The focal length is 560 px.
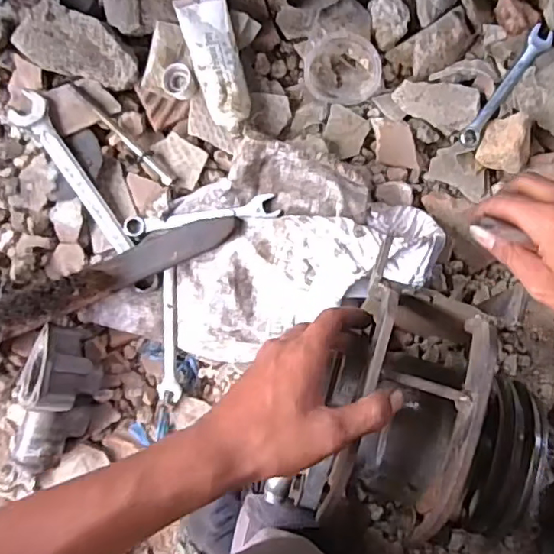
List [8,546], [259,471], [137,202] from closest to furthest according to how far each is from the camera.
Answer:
[8,546] → [259,471] → [137,202]

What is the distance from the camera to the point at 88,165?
1.754ft

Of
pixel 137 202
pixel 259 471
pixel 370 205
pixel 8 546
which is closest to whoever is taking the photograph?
pixel 8 546

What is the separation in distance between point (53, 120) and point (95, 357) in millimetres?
222

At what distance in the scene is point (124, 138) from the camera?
530mm

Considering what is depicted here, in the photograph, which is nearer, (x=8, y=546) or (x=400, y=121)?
(x=8, y=546)

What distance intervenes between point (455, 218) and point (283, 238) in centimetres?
17.1

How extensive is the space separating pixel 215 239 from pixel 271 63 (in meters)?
0.182

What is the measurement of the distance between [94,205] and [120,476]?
29.2cm

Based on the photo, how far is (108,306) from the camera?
54.7cm

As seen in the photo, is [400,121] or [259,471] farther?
[400,121]

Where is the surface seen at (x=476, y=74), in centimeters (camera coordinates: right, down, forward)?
(18.8, -19.1, 49.3)

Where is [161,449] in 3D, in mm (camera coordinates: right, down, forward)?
(-63, 97, 333)

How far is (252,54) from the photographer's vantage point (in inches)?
20.44

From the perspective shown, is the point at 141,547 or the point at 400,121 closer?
the point at 400,121

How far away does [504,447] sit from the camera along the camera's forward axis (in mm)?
415

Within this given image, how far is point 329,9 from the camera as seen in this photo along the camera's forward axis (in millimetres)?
507

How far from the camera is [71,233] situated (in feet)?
1.782

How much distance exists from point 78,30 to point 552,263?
0.447 metres

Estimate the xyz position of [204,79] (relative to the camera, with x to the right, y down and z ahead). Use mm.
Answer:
(-63, -179, 502)

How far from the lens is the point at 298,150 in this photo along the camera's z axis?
0.495 m

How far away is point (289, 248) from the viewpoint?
1.596ft

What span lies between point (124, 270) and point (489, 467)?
346 mm
